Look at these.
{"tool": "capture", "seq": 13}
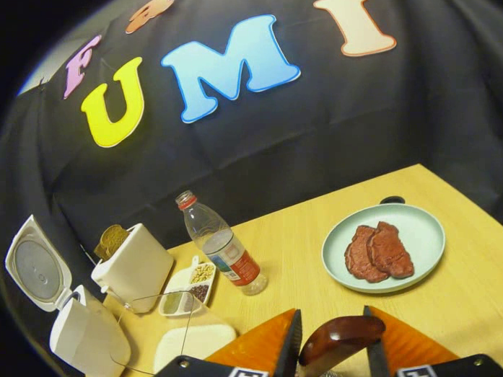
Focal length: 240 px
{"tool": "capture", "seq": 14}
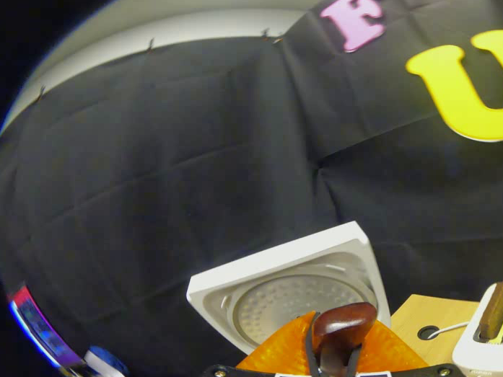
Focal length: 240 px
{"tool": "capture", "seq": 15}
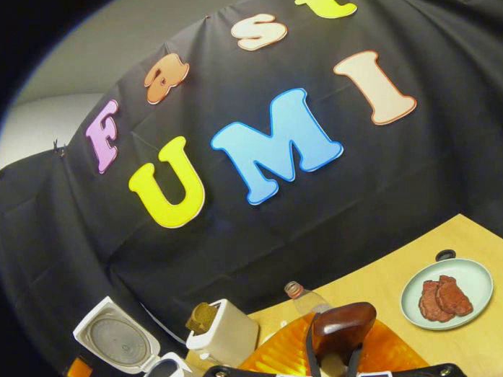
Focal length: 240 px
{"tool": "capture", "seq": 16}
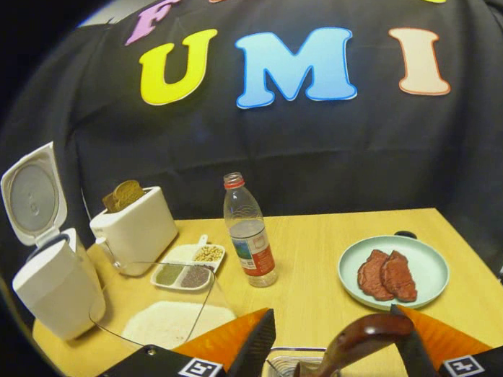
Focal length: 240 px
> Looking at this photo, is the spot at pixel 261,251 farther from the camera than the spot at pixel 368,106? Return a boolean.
false
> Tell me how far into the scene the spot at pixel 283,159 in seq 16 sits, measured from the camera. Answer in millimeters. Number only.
656
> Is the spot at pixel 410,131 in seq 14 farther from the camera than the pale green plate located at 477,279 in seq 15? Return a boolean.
true
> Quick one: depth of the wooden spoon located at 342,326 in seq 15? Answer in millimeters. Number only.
74
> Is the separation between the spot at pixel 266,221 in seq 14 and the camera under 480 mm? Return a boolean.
false
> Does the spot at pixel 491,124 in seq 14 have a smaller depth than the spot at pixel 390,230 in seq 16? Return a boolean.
true
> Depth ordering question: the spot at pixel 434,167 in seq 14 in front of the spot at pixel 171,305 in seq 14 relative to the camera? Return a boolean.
true
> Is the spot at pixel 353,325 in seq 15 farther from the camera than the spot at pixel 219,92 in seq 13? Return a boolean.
false
